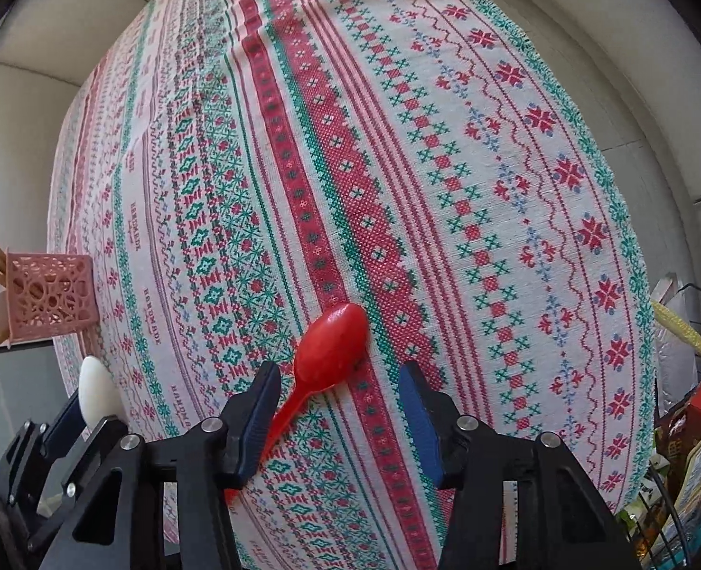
[request] From the camera, how far is point (328, 286)?
[reply] roughly 13.4 cm
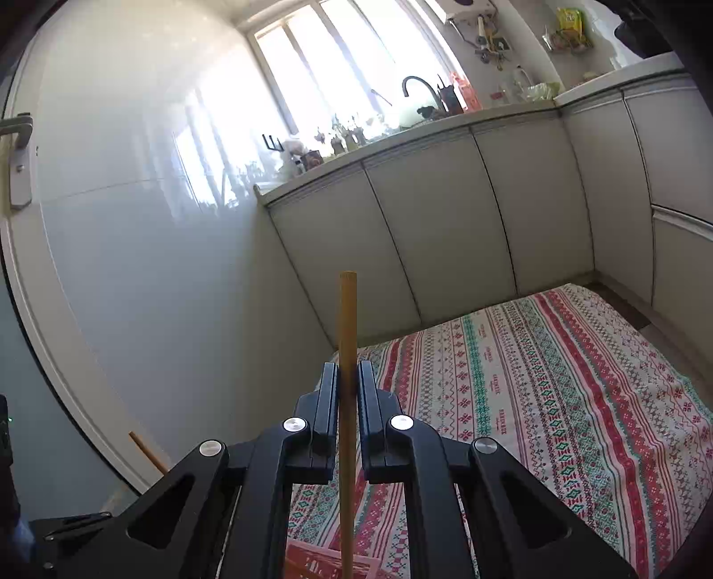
[request] From the camera, how far is point (428, 141)?
[reply] roughly 78.0 cm
